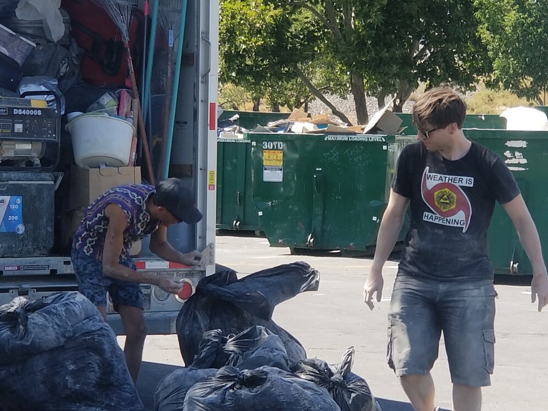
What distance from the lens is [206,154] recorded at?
20.3ft

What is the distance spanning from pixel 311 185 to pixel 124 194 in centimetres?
931

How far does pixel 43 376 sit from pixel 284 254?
10165mm

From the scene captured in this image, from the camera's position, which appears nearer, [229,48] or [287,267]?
[287,267]

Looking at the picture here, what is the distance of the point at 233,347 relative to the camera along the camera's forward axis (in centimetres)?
512

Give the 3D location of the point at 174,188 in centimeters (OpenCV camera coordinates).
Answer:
(-48, -9, 523)

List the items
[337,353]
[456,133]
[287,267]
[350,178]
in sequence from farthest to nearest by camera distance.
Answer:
[350,178]
[337,353]
[287,267]
[456,133]

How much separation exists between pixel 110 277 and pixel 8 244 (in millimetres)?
786

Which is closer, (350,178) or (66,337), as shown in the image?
(66,337)

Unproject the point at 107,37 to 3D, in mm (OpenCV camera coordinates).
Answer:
(-1089, -1104, 7041)

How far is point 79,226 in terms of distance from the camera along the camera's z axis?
5514mm

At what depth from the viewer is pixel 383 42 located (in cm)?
2060

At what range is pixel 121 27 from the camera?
6727 millimetres

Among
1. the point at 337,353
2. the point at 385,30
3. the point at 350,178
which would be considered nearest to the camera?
the point at 337,353

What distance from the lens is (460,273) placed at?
179 inches

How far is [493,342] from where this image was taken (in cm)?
457

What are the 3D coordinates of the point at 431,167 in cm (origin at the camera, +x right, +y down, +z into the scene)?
(69, -17, 464)

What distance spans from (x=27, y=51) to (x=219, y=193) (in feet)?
33.6

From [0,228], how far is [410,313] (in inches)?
94.8

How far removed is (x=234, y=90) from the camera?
1762 inches

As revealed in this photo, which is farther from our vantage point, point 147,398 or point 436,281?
point 147,398

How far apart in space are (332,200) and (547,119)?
10.0 feet

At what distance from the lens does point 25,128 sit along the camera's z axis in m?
6.13
